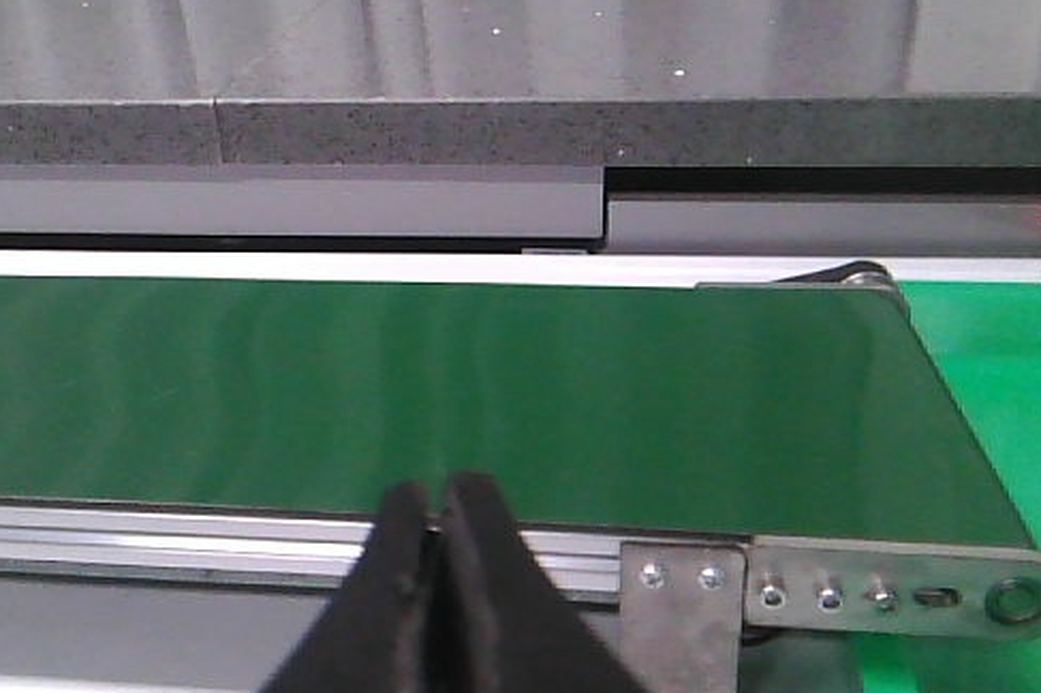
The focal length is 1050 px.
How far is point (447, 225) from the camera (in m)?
0.629
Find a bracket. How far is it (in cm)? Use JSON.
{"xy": [680, 587], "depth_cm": 29.2}
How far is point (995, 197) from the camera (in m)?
0.587
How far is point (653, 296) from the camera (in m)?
0.414
